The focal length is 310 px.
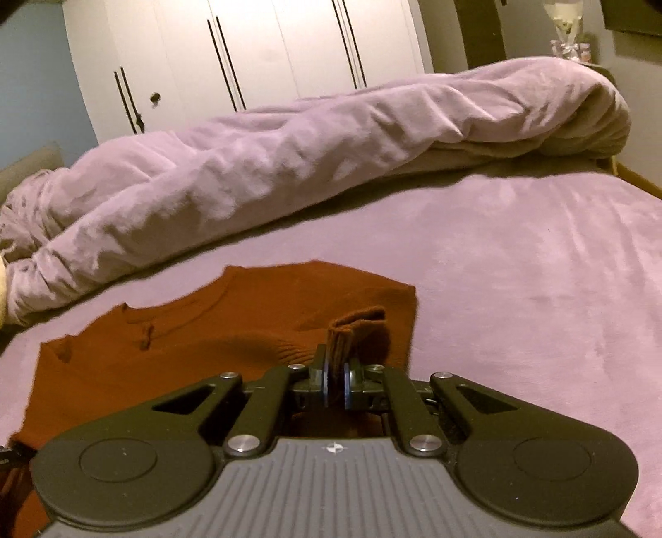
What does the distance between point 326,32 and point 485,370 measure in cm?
203.2

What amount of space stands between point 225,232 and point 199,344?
232 mm

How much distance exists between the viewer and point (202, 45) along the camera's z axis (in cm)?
141.6

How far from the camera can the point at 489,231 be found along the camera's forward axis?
0.279 m

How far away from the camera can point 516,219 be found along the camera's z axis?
0.283 m

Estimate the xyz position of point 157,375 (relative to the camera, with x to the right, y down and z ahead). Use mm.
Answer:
(-154, 82, 227)

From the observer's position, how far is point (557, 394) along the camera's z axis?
14.0 cm

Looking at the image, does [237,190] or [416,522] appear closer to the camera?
[416,522]

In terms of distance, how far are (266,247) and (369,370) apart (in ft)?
1.008

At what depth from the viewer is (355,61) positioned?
156.3cm

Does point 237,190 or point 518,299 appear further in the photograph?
point 237,190

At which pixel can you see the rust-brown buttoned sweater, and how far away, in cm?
(174,352), 23.9 cm

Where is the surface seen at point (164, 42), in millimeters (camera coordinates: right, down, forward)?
(-1140, -1588, 1346)

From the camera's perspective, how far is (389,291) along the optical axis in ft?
0.746

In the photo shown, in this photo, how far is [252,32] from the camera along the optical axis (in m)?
1.414

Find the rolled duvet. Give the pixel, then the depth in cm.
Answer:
[289, 166], 38.4 cm

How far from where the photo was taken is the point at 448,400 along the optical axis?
7.4 centimetres

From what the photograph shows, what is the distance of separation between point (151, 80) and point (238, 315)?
2200mm

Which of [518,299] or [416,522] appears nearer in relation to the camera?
[416,522]
